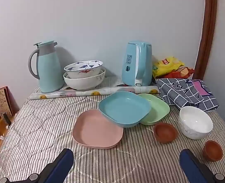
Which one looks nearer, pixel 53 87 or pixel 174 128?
pixel 174 128

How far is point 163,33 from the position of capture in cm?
60.1

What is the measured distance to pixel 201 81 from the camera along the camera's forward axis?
527 millimetres

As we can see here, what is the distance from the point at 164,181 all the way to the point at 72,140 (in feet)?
0.894

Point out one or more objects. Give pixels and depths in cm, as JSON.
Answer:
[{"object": "checked blue cloth", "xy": [188, 94], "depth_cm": 47.5}, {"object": "rolled patterned sheet", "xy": [96, 93], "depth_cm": 52.0}, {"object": "pink square plastic plate", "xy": [98, 130], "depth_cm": 36.2}, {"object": "blue square plastic plate", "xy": [125, 108], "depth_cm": 39.3}, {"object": "green square plastic plate", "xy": [158, 110], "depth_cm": 43.5}]

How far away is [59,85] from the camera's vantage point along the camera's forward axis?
585mm

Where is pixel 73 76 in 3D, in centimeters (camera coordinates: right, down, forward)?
(-16.5, -6.7, 51.4)

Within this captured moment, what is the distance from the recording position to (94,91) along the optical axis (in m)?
0.520

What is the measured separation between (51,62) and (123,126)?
43.2 centimetres

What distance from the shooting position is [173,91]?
1.444 feet

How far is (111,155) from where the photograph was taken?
293 mm

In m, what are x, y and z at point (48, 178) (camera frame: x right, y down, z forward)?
(-0.044, 0.052, 0.059)

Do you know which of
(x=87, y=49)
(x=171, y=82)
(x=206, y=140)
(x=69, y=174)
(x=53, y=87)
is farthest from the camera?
(x=87, y=49)

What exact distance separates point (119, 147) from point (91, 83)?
291 mm

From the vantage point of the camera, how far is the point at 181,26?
0.574m

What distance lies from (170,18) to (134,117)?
57.8 cm

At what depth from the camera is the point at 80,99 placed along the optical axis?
20.25 inches

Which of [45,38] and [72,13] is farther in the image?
[45,38]
